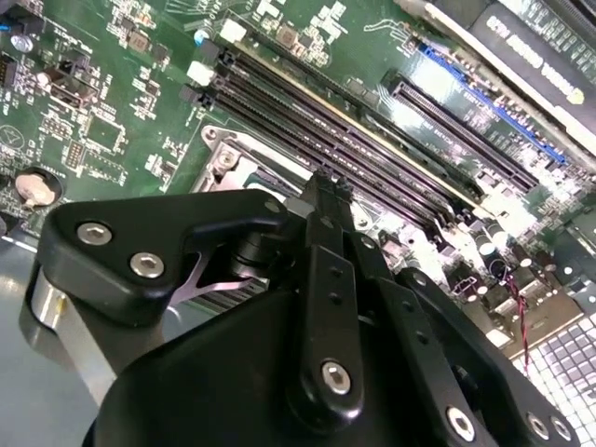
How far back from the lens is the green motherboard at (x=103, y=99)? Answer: roughly 17.2 centimetres
